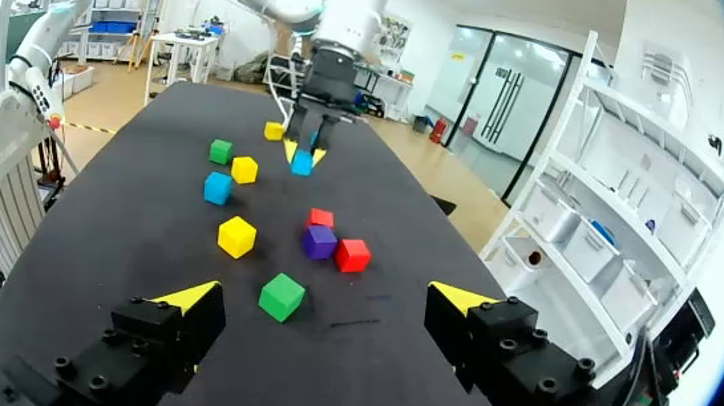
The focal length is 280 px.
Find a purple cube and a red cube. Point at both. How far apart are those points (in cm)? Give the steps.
Purple cube: at (319, 238), depth ≈ 33.0 cm
Red cube: at (351, 251), depth ≈ 32.8 cm
Difference in the image plane ≈ 4.1 cm
Depth difference = 33.0 - 32.8 = 0.2 cm
Straight-line distance = √(difference in the image plane² + depth difference²) = √(4.1² + 0.2²) = 4.1 cm
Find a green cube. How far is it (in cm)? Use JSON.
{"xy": [280, 297], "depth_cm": 23.8}
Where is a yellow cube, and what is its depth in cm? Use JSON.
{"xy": [237, 236], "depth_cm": 28.3}
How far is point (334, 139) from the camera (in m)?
0.726
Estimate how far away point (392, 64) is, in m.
4.703
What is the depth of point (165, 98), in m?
0.609
